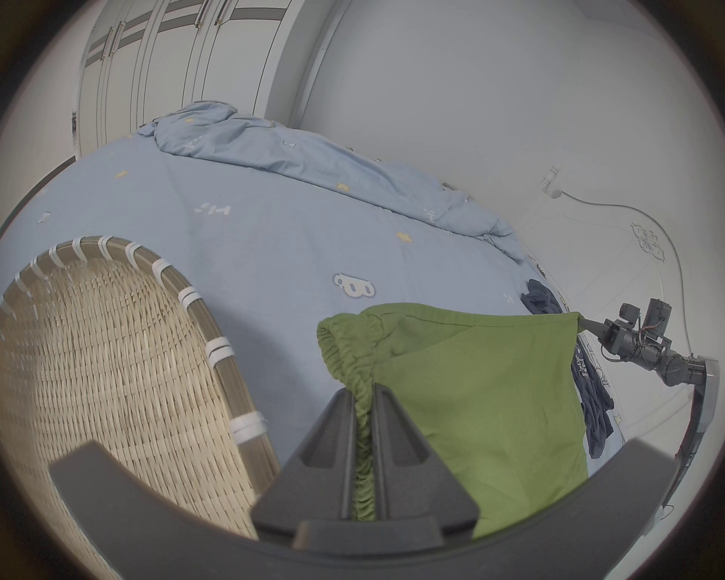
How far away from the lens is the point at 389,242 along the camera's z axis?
0.331 metres

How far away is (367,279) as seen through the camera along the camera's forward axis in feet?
0.804

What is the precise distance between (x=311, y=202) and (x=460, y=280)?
30.9 centimetres

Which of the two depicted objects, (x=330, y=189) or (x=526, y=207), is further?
(x=526, y=207)

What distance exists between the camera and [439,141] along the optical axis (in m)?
1.113

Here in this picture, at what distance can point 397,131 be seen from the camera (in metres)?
1.069

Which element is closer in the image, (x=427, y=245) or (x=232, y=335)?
(x=232, y=335)

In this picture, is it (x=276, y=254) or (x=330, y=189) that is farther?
(x=330, y=189)

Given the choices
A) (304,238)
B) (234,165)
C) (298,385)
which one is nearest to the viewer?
(298,385)

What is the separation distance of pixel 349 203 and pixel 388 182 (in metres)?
0.157

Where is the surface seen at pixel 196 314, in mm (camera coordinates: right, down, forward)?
(-68, 10, 64)

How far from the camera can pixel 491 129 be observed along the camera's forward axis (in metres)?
1.007

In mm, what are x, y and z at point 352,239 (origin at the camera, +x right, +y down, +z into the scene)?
(-16, -77, 292)

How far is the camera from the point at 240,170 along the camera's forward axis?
313mm

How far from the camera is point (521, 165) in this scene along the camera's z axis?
3.332 feet

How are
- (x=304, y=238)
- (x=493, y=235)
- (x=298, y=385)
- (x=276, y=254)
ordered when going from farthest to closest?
(x=493, y=235), (x=304, y=238), (x=276, y=254), (x=298, y=385)

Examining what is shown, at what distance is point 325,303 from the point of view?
195mm

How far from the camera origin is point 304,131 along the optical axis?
1.446 feet

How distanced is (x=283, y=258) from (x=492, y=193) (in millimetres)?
1706

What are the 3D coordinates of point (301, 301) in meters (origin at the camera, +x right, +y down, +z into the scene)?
(-0.059, 0.011, 0.185)

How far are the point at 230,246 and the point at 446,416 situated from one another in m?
0.276

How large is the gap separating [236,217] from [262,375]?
0.209 meters

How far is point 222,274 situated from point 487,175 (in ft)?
6.073
